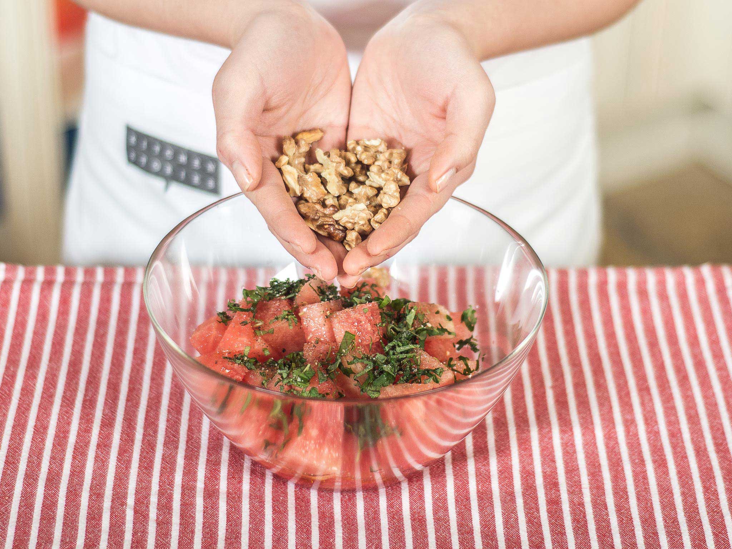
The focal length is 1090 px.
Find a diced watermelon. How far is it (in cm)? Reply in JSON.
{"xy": [420, 386], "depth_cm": 60.7}
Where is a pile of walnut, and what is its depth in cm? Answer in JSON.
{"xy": [342, 185], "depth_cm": 74.0}
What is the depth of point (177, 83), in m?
0.89
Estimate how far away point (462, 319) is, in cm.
70.8
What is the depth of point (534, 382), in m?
0.74
